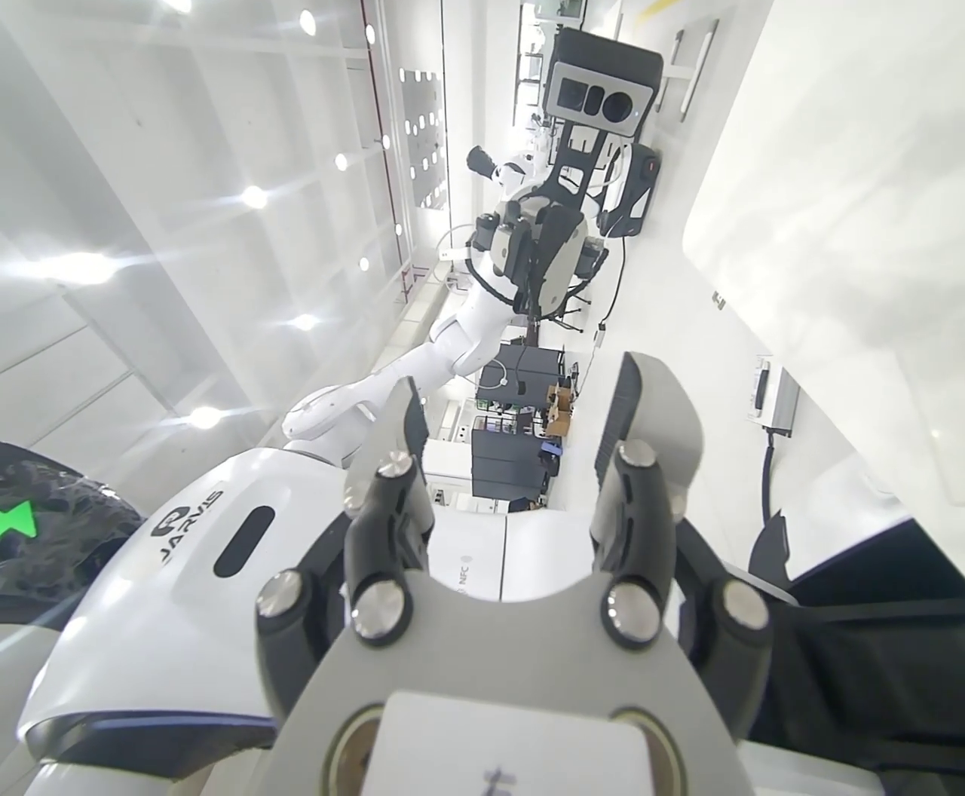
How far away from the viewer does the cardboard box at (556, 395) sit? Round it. Approx. 5.08 m
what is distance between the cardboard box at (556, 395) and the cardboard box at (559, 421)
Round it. Approx. 0.40 m
